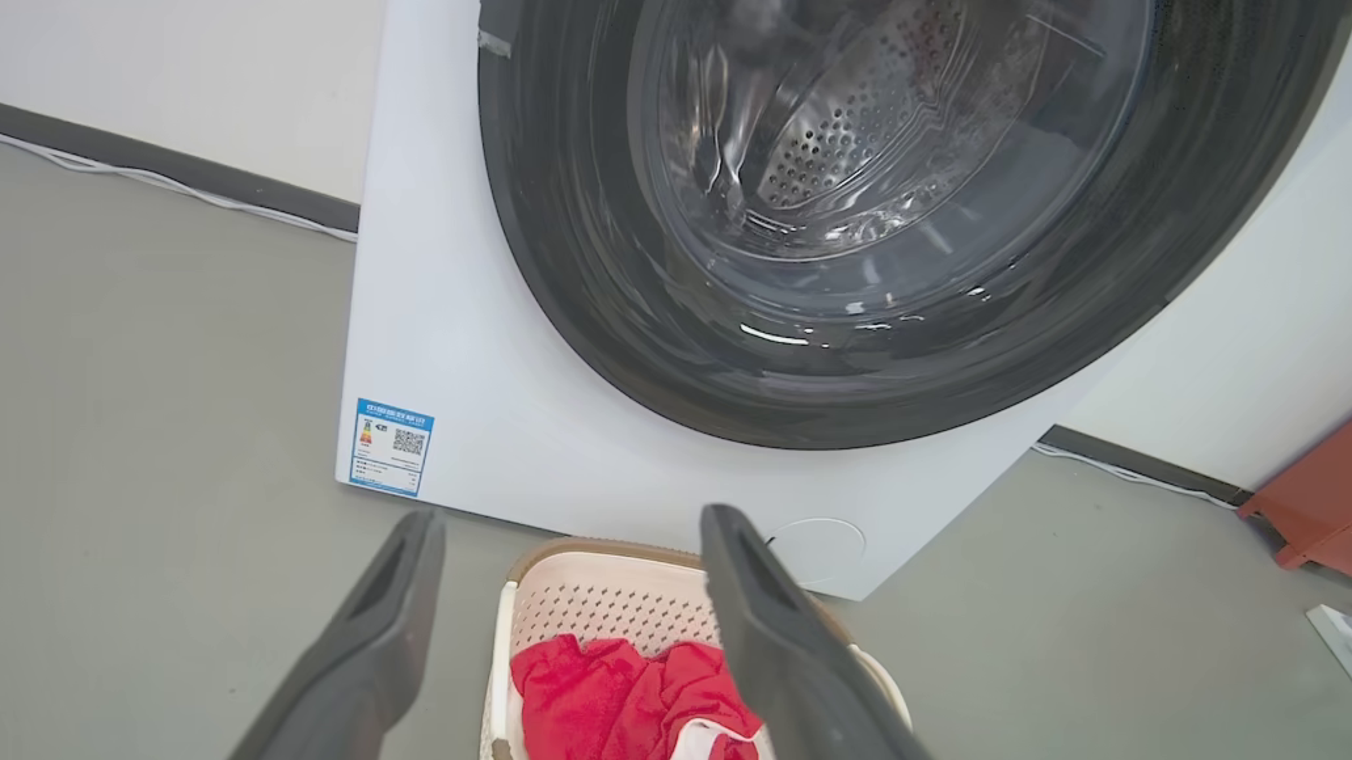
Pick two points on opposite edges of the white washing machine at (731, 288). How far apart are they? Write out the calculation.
Physical size ≈ 60.0 cm
Opposite edges: (354, 288), (1182, 288)
Size in the image = 1182 - 354 = 828 px
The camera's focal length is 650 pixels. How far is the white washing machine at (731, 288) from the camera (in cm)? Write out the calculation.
Depth = focal length × physical size / size in the image = 650 × 60.0 / 828 = 47.1 cm
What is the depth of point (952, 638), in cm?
83.4
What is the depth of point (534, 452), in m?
0.603
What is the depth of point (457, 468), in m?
0.611
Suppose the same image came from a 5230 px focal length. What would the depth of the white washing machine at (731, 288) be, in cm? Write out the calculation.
Depth = focal length × physical size / size in the image = 5230 × 60.0 / 828 = 379.0 cm
